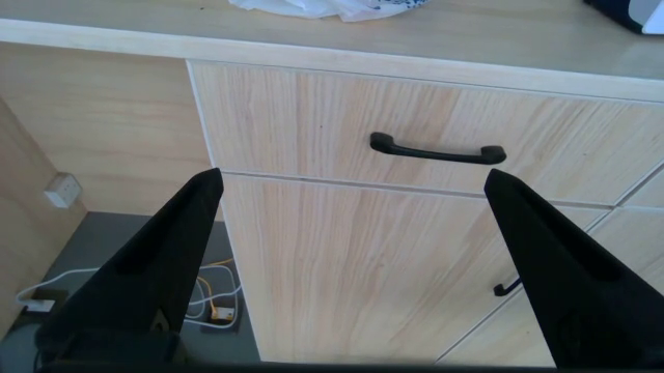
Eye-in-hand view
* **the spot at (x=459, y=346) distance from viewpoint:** 29.4 inches
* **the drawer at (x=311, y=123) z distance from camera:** 11.7 inches
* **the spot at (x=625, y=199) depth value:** 14.1 inches
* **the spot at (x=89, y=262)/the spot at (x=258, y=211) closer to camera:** the spot at (x=258, y=211)
